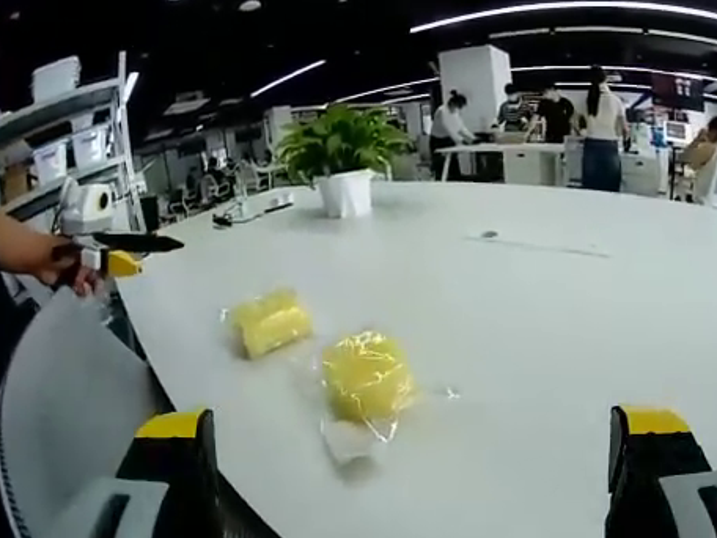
3D distance between the surface at 140,167 and the surface at 364,129: 581 centimeters
the surface at 364,129 or the surface at 340,350 in front: The surface at 340,350
depth reading for the surface at 140,167: 482 centimeters
further back: the surface at 584,16 or the surface at 214,153: The surface at 214,153
